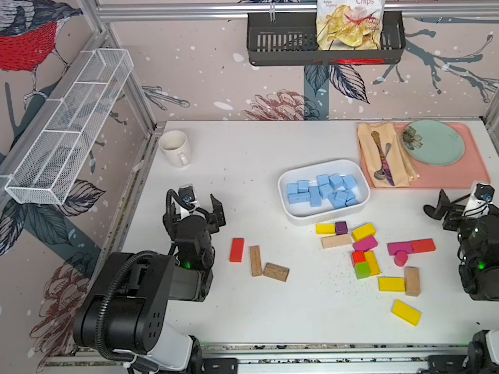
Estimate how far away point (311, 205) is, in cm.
101.3
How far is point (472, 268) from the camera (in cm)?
73.2
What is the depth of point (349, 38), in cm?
88.0
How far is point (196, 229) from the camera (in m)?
0.711
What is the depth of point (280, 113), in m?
1.243
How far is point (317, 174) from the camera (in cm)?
104.8
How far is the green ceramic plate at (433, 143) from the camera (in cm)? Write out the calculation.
Opposite edges: (402, 143), (464, 143)
Actual size ≈ 20.2 cm
Size in pixels = 464 - 402 = 62 px
Focal length ≈ 360 px
Depth = focal length · actual size / size in pixels = 360 · 20.2 / 62 = 117.3 cm
